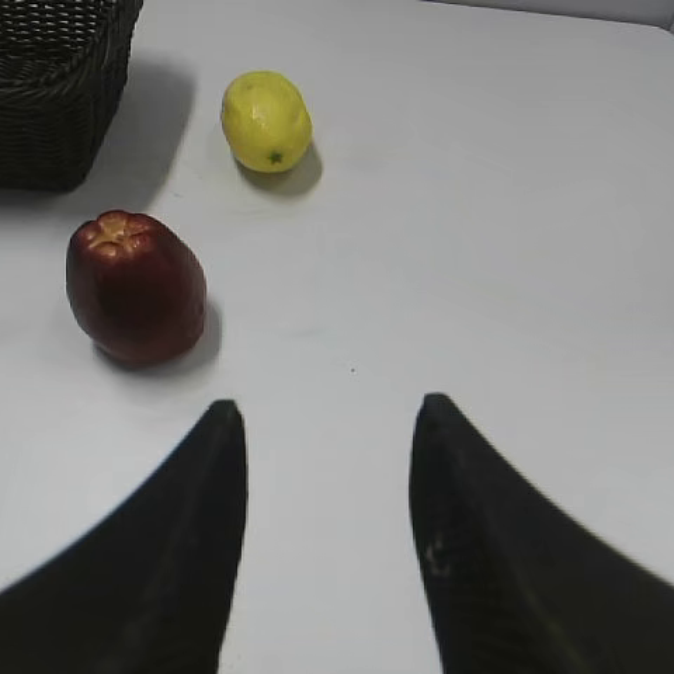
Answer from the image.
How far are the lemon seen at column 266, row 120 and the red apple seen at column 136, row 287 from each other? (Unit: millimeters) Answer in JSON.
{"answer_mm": 149}

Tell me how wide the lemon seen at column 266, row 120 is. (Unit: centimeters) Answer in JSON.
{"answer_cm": 5.3}

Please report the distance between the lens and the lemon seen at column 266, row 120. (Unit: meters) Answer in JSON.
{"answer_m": 0.413}

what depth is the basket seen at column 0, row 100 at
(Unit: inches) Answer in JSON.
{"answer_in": 14.5}

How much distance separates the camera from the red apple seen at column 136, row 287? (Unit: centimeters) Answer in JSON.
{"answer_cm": 31.8}

